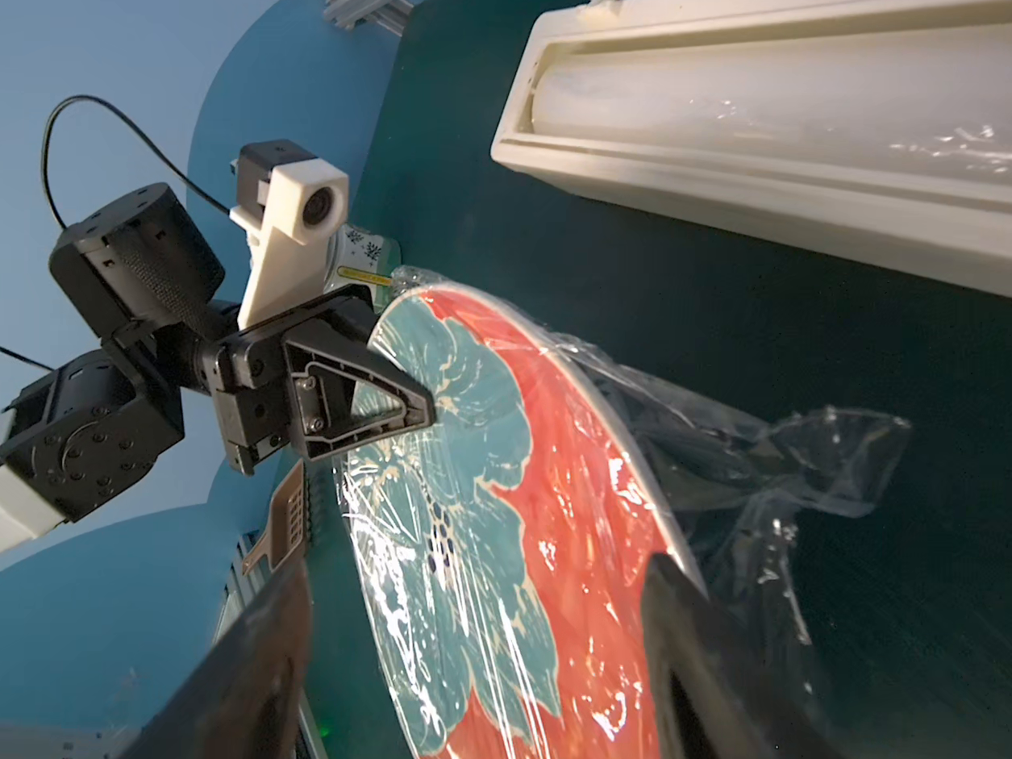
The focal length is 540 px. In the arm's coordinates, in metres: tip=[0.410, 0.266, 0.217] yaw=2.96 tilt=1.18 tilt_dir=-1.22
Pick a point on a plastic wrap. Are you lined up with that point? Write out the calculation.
Plastic wrap: at (508, 515)
Where the gripper would land, going straight down: (872, 600)
Gap right in the image ≈ -0.071 m
Gap up in the image ≈ 0.027 m
Image right, in the arm's axes = (cos(yaw), sin(yaw)) = (cos(2.96), sin(2.96)) = (-0.984, 0.181)
Image up, in the arm's axes = (-sin(yaw), cos(yaw)) = (-0.181, -0.984)
Move = gap right × image right + gap up × image up = -0.071 × (-0.984, 0.181) + 0.027 × (-0.181, -0.984) = (0.065, -0.039) m
Goal = tip + move = (0.410, 0.266) + (0.065, -0.039) = (0.475, 0.227) m
Distance to move = √(0.065² + (-0.039)²) = 0.076 m
Lined up (within 0.02 m)? 0.076 ≥ 0.02, so no
